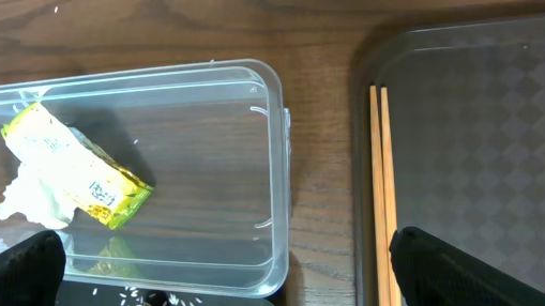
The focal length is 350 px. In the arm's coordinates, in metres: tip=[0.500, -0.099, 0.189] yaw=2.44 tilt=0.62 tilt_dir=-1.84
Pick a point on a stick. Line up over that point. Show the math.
Stick: pixel (389, 172)
Spot straight below the gripper: (277, 204)
Gap right in the picture ≈ 0.069 m
Gap up in the picture ≈ 0.015 m
Picture right, in the arm's axes = (cos(yaw), sin(yaw)) = (cos(2.44), sin(2.44)) = (-0.764, 0.645)
Picture up, in the arm's axes = (-sin(yaw), cos(yaw)) = (-0.645, -0.764)
Move = gap right × picture right + gap up × picture up = 0.069 × (-0.764, 0.645) + 0.015 × (-0.645, -0.764) = (-0.062, 0.033) m
New position = tip + move = (0.500, -0.099) + (-0.062, 0.033) = (0.438, -0.066) m
Distance to move = √((-0.062)² + 0.033²) = 0.070 m
Lined up already (within 0.02 m)? 0.070 ≥ 0.02, so no
